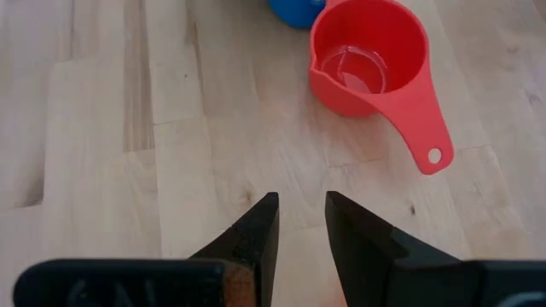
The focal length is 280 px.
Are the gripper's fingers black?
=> Yes, they're black.
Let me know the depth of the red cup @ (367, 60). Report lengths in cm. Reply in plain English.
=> Estimated at 24.3 cm.
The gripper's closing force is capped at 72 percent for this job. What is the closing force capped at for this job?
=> 72 percent
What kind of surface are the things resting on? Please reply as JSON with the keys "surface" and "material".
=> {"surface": "flat tabletop or board", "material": "light wood"}
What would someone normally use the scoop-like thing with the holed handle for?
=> Measuring or scooping ingredients
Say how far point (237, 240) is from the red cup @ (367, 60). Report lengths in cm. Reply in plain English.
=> They're about 22.3 cm apart.
